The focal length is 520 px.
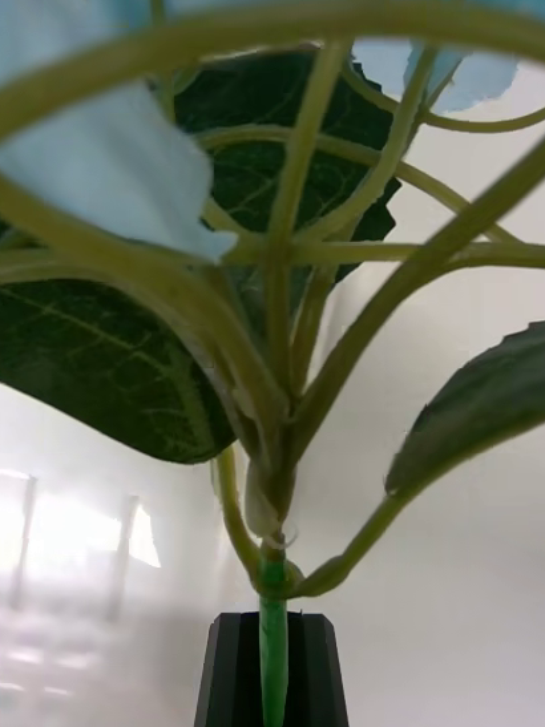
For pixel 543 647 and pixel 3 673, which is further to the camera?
pixel 543 647

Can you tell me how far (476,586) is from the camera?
297 millimetres

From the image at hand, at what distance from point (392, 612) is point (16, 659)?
20.4 cm

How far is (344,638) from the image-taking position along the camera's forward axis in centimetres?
29.5

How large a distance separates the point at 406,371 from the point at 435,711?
0.698 ft

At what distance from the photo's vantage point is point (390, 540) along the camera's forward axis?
28.6cm

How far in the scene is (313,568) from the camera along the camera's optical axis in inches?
11.22

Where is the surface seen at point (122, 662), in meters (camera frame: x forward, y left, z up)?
(0.276, 0.080, -0.160)

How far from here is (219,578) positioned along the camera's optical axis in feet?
0.894

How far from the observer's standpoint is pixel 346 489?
0.279 metres

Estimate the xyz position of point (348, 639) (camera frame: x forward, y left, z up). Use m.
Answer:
(0.296, -0.044, -0.159)

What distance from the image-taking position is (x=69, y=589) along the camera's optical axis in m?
0.267

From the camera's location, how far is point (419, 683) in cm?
30.5

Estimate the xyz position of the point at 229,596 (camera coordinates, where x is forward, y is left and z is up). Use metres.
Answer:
(0.274, 0.023, -0.123)

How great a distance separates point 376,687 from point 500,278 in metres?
0.245

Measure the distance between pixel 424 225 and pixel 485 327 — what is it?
0.062m

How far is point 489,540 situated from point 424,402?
0.304 ft

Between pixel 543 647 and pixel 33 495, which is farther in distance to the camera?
pixel 543 647

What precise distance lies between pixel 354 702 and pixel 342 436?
0.544 ft

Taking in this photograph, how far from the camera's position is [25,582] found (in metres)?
0.264
